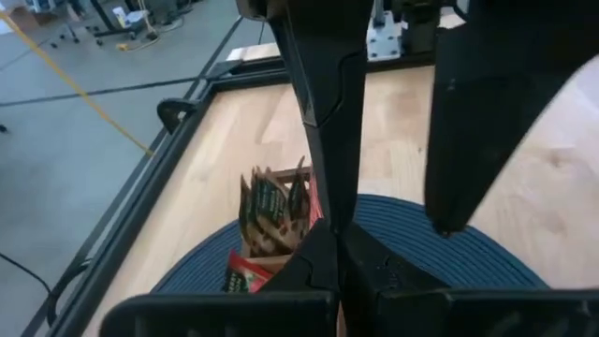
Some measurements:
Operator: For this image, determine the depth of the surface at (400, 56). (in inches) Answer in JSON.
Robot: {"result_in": 18.6}
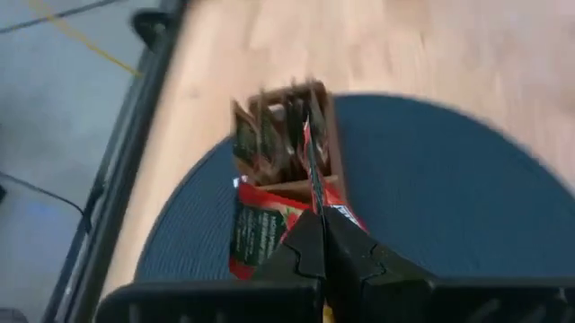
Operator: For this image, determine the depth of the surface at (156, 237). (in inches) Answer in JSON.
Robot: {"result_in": 11.7}
